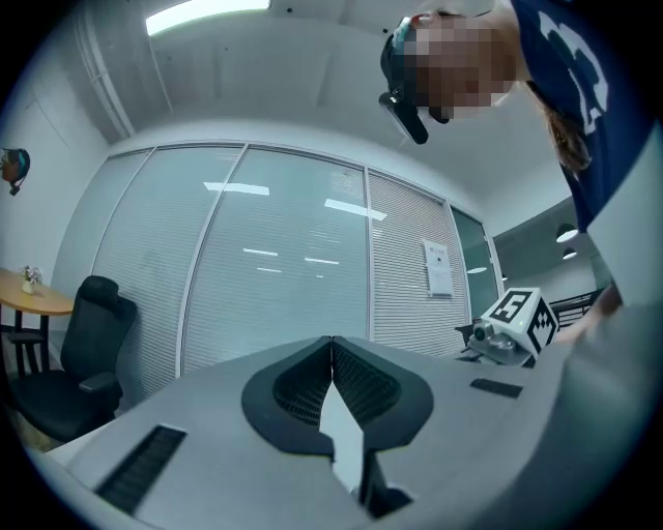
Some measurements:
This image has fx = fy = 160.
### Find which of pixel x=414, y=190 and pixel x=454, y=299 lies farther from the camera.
pixel x=414, y=190

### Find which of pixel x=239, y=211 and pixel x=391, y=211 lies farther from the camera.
pixel x=391, y=211

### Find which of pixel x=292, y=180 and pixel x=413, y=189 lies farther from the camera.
pixel x=413, y=189

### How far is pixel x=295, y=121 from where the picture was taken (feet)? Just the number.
4.5

